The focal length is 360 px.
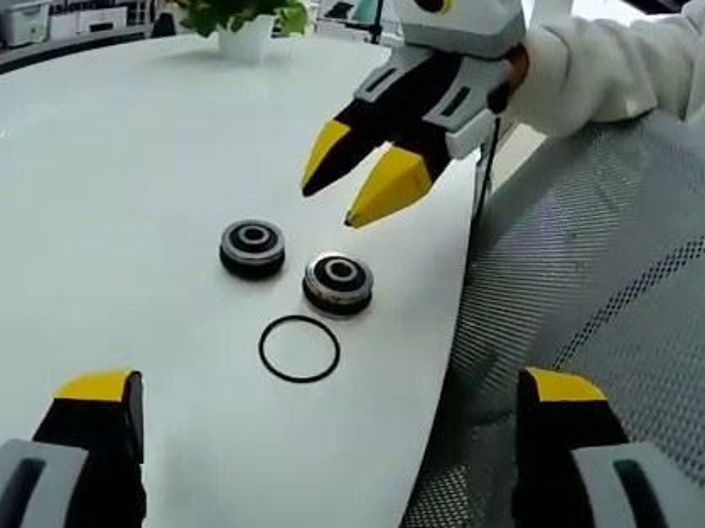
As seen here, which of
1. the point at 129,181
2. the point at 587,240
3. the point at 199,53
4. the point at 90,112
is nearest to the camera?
the point at 587,240

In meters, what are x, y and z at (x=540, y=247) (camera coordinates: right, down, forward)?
(0.155, -0.010, 0.265)

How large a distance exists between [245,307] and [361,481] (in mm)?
118

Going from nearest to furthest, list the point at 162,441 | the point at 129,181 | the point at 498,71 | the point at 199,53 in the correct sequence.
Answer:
1. the point at 162,441
2. the point at 498,71
3. the point at 129,181
4. the point at 199,53

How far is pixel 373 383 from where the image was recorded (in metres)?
0.182

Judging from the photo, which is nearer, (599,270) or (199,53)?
(599,270)

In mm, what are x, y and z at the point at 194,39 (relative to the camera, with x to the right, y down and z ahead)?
(-597, -822, 1043)

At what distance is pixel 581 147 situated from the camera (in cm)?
26.4

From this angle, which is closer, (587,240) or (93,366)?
(93,366)

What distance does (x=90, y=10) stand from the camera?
1.443m

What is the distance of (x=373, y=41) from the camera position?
1938mm

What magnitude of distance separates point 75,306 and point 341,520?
0.607 ft

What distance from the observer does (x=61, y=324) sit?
154 mm

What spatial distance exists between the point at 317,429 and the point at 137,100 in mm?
543

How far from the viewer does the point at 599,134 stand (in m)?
0.247

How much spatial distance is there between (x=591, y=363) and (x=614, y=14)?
20.589ft

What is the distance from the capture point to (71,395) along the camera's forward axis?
0.229ft

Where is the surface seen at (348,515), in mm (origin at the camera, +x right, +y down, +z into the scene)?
(-1, 109, 125)

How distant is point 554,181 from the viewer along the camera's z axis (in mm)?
285

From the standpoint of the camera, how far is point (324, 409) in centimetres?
16.5

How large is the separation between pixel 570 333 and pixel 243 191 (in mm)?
277

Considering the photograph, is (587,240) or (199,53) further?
(199,53)

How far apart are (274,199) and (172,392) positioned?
0.190 m
